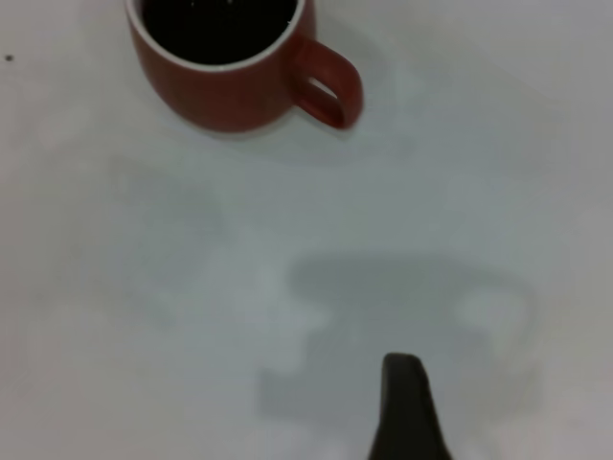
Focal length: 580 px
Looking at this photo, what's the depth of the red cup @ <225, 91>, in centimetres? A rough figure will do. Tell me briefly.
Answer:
From where the picture was taken, the red cup @ <225, 91> is about 28 cm away.
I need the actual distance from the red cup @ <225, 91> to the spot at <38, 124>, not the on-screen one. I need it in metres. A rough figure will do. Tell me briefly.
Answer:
The red cup @ <225, 91> and the spot at <38, 124> are 0.13 m apart.
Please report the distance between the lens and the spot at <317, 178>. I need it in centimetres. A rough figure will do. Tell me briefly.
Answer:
In this image, the depth of the spot at <317, 178> is roughly 34 cm.
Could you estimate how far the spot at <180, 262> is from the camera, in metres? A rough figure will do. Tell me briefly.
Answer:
Relative to the camera, the spot at <180, 262> sits at a depth of 0.33 m.
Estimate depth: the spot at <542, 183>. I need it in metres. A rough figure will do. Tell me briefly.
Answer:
The camera sees the spot at <542, 183> at a depth of 0.35 m.
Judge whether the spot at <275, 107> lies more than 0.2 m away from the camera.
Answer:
Yes.
